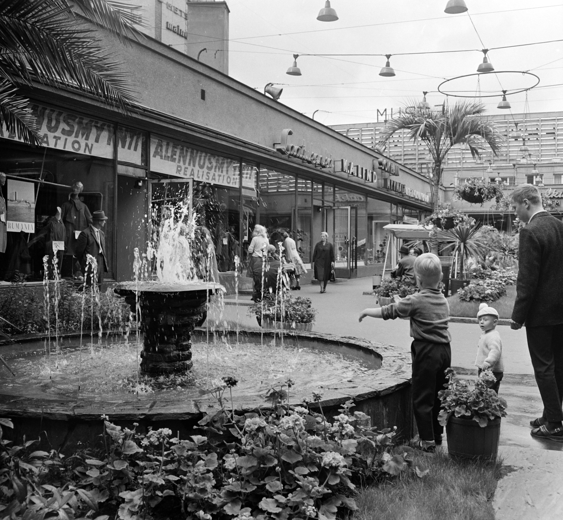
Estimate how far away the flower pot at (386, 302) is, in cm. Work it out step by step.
Endpoints: (378, 301), (394, 301)
True span ≈ 37.1 cm
Span in pixels = 394 − 378 = 16 px
Focal length ≈ 630 px
Depth = focal length × true span ÷ span in pixels = 630 × 37.1 ÷ 16 = 1460.8 cm
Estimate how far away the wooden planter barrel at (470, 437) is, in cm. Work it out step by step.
Endpoints: (446, 437), (499, 437)
True span ≈ 33.9 cm
Span in pixels = 499 − 446 = 53 px
Depth = focal length × true span ÷ span in pixels = 630 × 33.9 ÷ 53 = 403.0 cm
